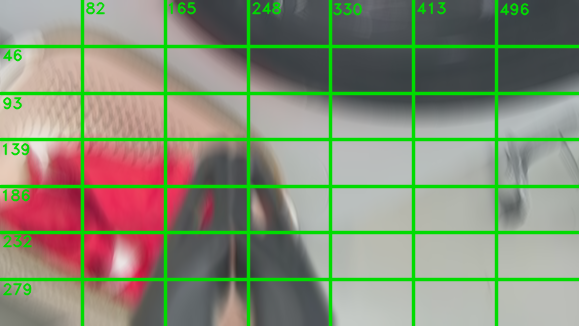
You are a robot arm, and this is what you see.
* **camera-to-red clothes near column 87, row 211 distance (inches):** 16
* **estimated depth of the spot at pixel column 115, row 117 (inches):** 19
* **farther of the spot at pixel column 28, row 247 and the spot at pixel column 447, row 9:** spot at pixel column 447, row 9
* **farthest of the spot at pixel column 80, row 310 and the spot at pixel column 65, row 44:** spot at pixel column 65, row 44
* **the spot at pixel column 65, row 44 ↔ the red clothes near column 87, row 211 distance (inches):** 6
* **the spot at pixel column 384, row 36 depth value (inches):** 16
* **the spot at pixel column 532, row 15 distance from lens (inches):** 15
